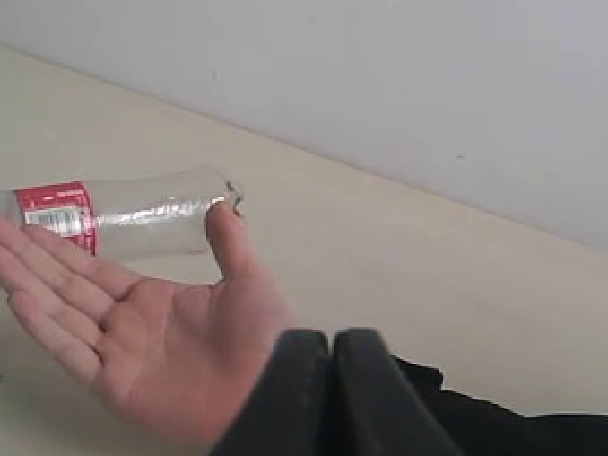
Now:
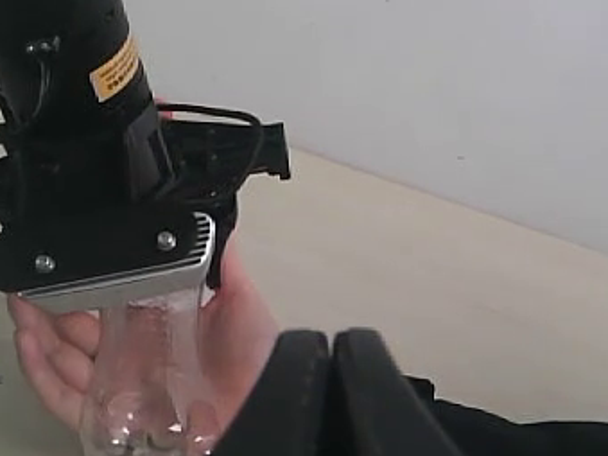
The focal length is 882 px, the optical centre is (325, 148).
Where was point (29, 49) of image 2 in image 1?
moved
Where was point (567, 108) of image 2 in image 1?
[567, 105]
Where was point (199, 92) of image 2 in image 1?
[200, 90]
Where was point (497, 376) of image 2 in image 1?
[498, 372]
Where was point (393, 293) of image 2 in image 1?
[394, 290]
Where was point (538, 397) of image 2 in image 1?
[540, 393]
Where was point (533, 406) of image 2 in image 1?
[534, 402]
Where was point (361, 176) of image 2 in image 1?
[361, 174]
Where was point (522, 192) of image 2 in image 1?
[523, 189]
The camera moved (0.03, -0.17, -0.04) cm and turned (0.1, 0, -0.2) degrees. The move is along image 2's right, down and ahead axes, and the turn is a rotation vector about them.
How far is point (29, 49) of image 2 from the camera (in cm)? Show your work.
Same point in image 1: it moved, so can't triangulate
Estimated depth ≈ 31.7 cm
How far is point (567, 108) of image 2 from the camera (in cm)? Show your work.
Same point in image 1: (567, 105)
Lens distortion: small
With the camera's turn undone = (567, 105) rotated by (-0.1, 0, 0.2) degrees = (567, 107)
Disparity in y = 107 − 108 = -1 px, too small to triangulate
Estimated depth ≈ 72.6 cm
